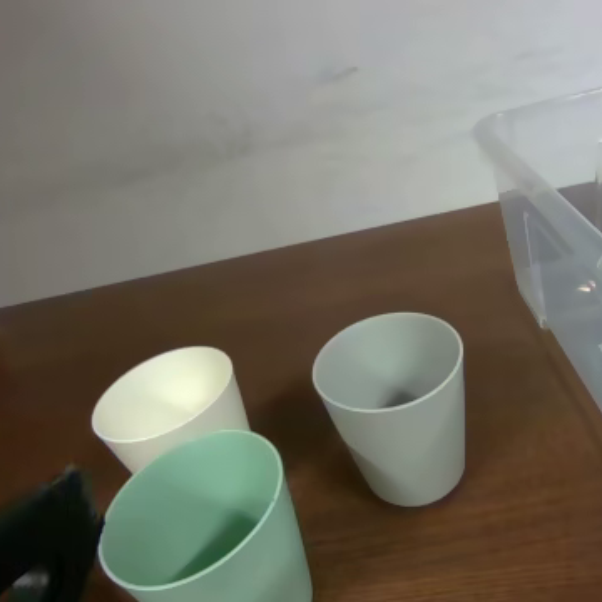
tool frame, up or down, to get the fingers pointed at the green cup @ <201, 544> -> Down
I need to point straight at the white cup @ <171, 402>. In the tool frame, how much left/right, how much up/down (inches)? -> Left by 4.6in, then down by 5.1in
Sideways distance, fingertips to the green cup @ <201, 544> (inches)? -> Left by 3.1in
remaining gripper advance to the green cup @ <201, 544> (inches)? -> 4.6in
